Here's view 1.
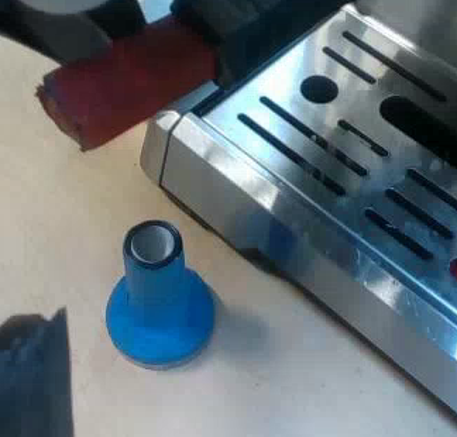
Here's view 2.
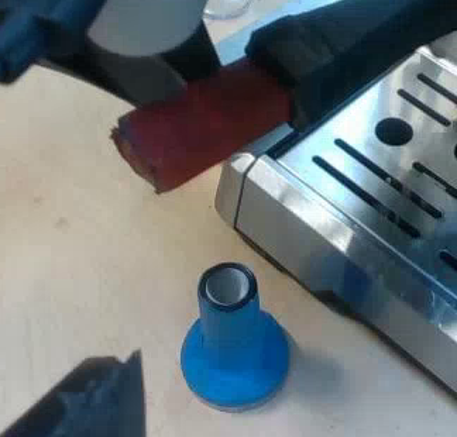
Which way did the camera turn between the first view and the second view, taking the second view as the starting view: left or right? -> Right
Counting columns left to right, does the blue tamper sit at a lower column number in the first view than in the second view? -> Yes
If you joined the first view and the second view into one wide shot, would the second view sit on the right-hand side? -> No
